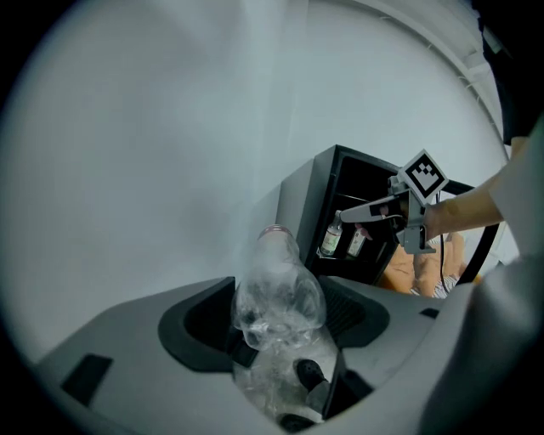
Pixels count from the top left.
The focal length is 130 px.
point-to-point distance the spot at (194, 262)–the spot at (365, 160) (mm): 645
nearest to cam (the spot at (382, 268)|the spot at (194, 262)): spot at (194, 262)
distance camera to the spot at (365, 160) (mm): 397
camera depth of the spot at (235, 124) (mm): 367
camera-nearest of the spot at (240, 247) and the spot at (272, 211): spot at (240, 247)
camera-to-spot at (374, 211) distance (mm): 178
